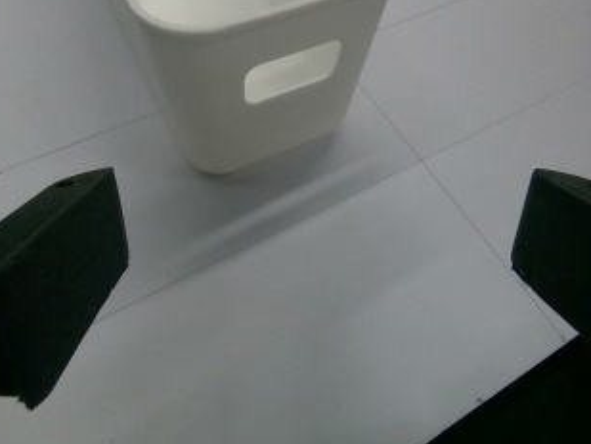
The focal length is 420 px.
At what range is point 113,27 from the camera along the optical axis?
24.9cm

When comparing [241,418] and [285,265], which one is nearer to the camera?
[241,418]

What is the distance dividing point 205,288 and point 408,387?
0.10 metres

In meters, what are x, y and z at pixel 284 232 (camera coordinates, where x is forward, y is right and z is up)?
(0.197, -0.006, -0.005)

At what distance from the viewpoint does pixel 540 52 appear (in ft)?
0.86

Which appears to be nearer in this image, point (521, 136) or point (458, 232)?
point (458, 232)

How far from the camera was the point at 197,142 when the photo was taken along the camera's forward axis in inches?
7.03

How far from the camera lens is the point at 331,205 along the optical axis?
8.10 inches

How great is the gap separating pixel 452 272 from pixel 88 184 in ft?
0.54

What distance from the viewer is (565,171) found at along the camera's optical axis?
0.23 m

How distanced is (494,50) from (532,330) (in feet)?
0.57

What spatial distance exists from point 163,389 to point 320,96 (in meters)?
0.14

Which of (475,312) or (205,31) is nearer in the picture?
(205,31)

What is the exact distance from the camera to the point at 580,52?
0.870ft

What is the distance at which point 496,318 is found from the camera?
7.35 inches

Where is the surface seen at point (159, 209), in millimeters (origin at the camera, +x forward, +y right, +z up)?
(198, -65, 6)

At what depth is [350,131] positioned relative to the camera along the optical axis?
0.23 meters
